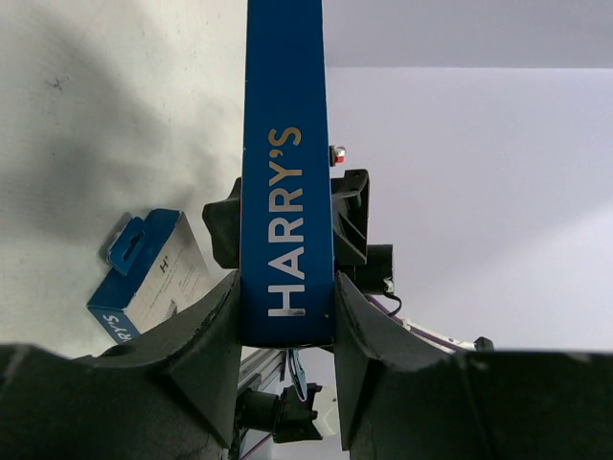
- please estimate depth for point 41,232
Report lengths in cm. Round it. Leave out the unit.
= 24
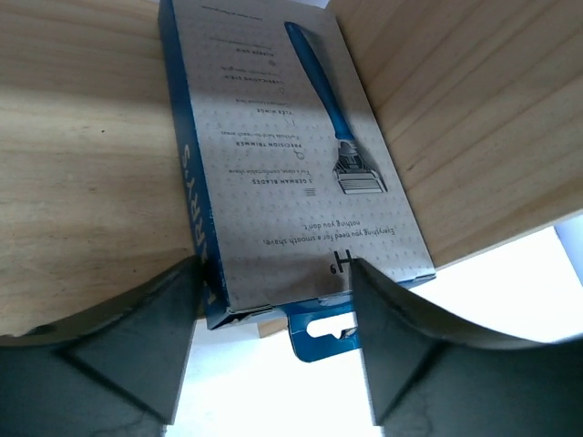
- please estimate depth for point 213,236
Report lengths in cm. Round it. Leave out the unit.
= 14
